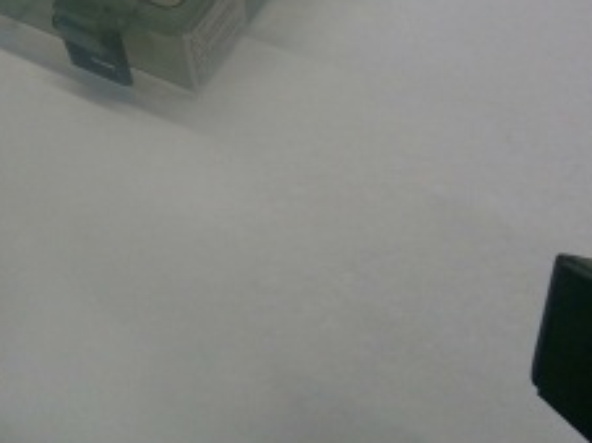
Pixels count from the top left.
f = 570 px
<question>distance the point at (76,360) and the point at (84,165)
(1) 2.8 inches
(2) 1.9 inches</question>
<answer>(1) 2.8 inches</answer>
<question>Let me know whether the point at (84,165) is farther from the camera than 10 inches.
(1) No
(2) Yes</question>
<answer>(1) No</answer>
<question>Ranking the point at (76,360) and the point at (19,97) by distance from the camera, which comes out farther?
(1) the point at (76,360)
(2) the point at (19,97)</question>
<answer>(2) the point at (19,97)</answer>
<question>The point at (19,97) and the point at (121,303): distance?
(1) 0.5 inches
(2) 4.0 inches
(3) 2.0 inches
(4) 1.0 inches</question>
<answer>(2) 4.0 inches</answer>
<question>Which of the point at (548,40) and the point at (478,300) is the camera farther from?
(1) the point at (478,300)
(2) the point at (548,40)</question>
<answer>(2) the point at (548,40)</answer>
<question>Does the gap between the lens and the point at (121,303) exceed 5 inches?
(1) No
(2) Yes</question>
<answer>(2) Yes</answer>
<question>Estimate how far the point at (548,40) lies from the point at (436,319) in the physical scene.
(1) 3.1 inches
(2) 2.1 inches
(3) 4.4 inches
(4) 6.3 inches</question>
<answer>(3) 4.4 inches</answer>
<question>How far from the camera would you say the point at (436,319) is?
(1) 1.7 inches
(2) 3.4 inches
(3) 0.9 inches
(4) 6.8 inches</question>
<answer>(4) 6.8 inches</answer>
